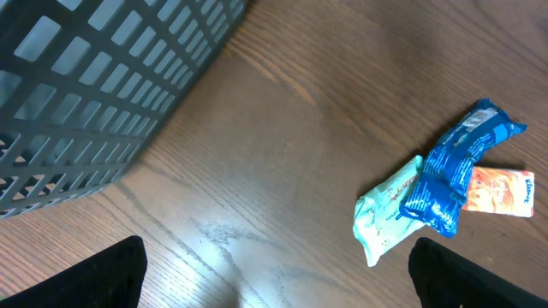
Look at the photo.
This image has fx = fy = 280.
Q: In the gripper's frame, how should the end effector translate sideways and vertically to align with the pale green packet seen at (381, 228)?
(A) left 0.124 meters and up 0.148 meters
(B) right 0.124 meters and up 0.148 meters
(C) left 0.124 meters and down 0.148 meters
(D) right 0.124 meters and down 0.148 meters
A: D
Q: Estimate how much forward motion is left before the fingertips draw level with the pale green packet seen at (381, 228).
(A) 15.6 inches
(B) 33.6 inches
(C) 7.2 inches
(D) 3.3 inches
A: C
